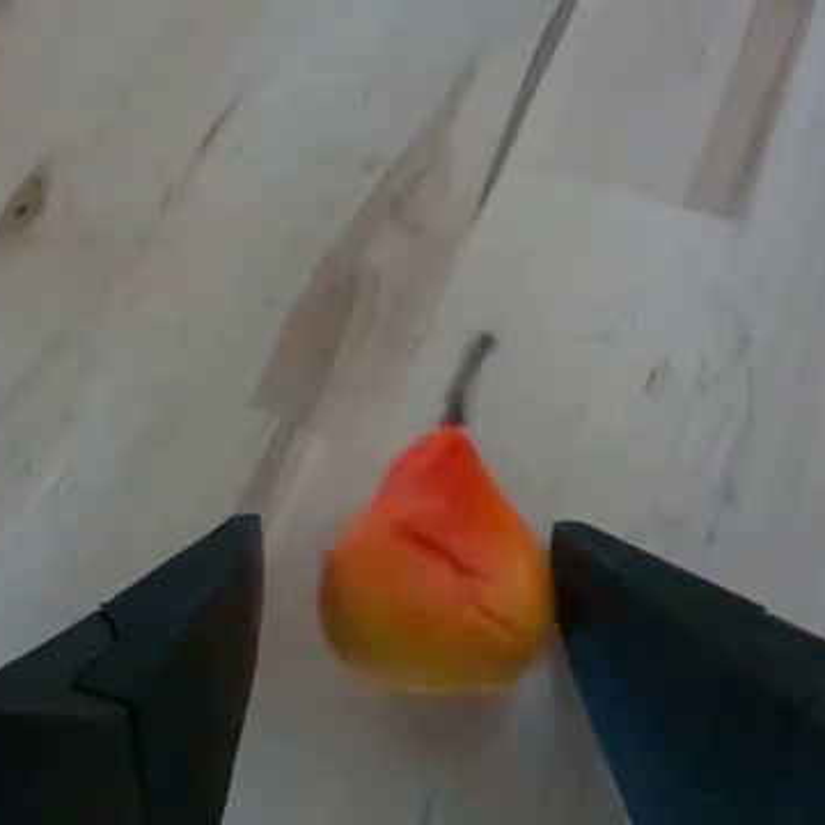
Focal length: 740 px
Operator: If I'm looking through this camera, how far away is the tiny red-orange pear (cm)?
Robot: That's 9.6 centimetres.
